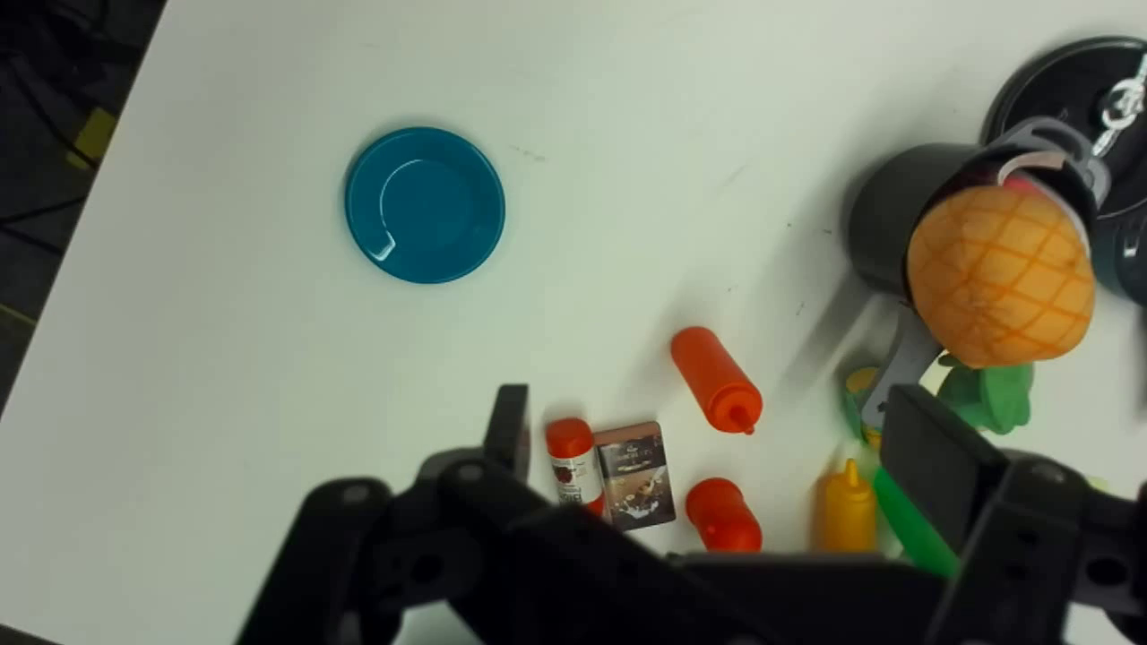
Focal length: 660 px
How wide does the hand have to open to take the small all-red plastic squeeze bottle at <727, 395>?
Approximately 0.032 m.
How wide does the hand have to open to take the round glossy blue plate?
Approximately 0.098 m.
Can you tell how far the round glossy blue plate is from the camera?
Roughly 0.414 m.
